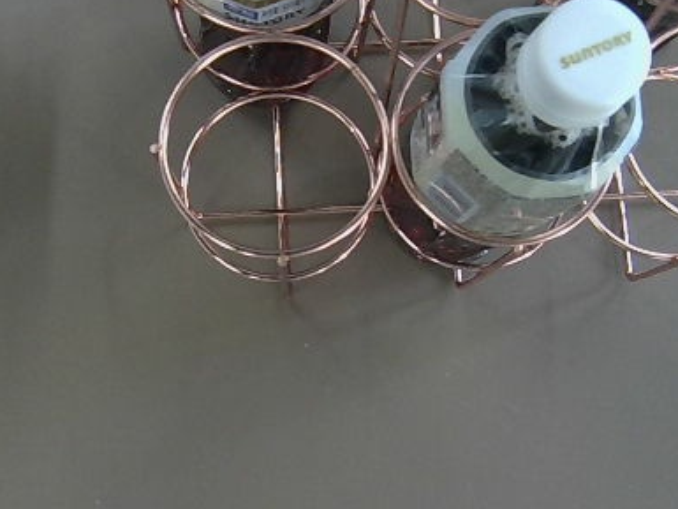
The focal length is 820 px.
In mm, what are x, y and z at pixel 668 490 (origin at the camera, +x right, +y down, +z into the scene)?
(166, 119, 409)

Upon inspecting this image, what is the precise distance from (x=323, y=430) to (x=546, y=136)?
0.721 ft

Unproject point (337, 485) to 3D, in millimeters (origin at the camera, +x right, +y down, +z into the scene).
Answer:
(-1, 114, 401)

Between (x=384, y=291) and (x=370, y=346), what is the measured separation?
0.029m

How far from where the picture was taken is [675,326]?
1.394ft

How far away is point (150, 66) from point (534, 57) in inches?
10.70

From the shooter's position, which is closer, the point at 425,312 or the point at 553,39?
the point at 553,39

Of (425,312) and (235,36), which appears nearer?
(235,36)

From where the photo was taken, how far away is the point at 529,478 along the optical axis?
0.407 m

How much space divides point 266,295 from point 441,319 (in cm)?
9.0

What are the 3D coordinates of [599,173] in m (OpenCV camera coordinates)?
(0.078, -0.024, 0.247)

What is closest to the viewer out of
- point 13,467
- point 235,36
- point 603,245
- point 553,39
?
point 553,39

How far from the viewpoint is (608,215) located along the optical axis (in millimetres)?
434

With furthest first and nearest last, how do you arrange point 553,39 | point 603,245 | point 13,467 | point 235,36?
point 603,245, point 13,467, point 235,36, point 553,39

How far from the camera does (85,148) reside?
426 mm

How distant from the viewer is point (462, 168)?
0.257 meters

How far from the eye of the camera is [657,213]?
0.435 meters

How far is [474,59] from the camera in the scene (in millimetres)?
247

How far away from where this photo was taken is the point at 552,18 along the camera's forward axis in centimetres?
21.3

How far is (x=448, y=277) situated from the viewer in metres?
0.423

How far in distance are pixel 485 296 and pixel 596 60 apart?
22.5 cm

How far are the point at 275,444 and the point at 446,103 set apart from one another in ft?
0.708

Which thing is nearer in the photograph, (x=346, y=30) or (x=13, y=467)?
(x=13, y=467)
